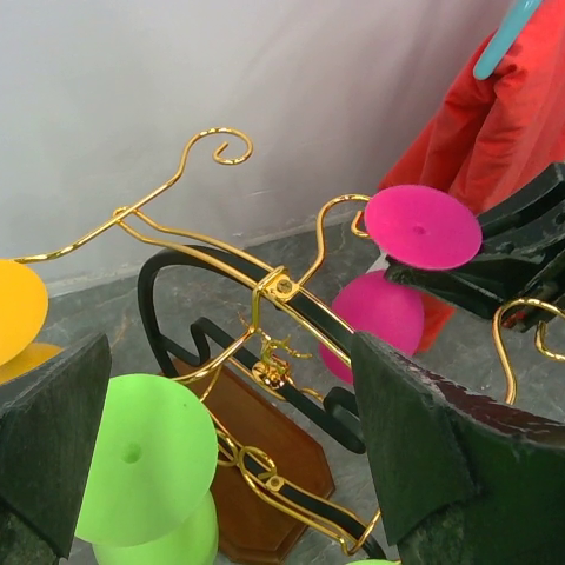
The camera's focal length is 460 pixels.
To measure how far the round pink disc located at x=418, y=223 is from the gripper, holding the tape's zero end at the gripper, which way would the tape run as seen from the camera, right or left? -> right
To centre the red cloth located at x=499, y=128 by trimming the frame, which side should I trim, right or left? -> left
